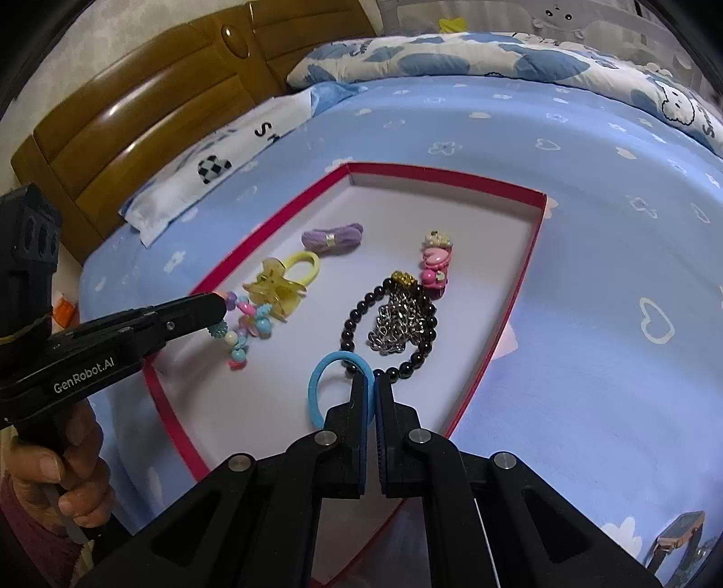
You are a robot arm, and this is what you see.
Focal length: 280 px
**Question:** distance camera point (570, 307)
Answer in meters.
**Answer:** It's about 0.140m away.

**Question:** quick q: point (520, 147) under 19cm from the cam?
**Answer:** no

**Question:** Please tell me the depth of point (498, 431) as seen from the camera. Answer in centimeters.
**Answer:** Close to 11.3cm.

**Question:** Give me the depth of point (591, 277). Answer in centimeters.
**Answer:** It's about 14.7cm away.

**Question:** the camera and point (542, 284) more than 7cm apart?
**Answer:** yes

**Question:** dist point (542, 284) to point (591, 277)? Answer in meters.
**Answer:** Around 0.043m.

